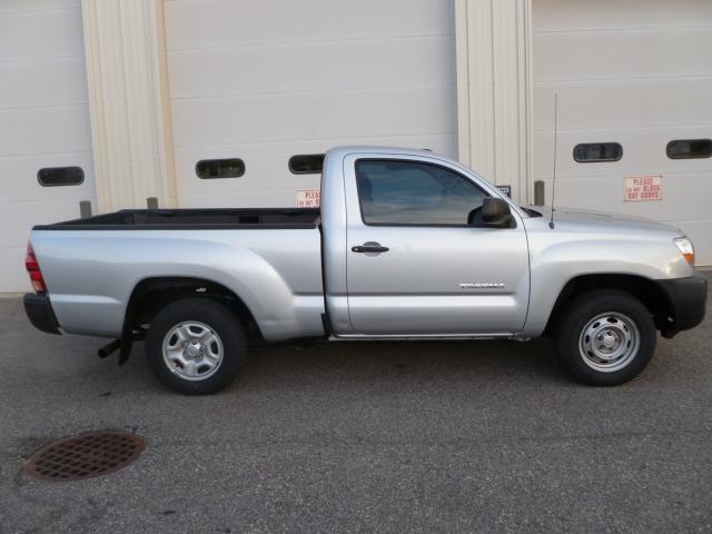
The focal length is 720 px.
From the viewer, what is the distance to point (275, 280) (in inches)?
199

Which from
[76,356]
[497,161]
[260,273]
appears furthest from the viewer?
[497,161]

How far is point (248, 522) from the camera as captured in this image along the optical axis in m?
3.48

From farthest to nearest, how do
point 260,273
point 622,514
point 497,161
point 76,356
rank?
1. point 497,161
2. point 76,356
3. point 260,273
4. point 622,514

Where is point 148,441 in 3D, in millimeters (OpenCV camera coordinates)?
(-1299, 1090, 4508)

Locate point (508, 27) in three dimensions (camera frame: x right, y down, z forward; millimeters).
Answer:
(1757, -2753, 8266)

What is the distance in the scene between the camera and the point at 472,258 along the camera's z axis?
5.02 meters

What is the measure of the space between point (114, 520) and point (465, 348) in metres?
3.51

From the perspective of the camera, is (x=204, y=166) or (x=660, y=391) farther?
(x=204, y=166)

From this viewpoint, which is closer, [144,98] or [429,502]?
[429,502]

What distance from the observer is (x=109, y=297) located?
16.8 feet

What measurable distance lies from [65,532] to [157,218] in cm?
342

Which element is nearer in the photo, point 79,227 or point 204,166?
point 79,227

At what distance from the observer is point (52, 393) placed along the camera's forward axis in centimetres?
552

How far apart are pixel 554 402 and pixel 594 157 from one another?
4658mm

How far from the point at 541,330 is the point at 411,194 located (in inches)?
53.5

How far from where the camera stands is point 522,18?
8242mm

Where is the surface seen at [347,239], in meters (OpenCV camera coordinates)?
(-0.06, -0.19, 5.03)

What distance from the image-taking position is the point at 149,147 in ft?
28.0

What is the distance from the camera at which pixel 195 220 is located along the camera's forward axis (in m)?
6.39

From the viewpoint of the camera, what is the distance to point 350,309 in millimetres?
5078

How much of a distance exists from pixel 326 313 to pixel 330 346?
1456mm

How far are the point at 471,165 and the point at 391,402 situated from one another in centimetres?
411
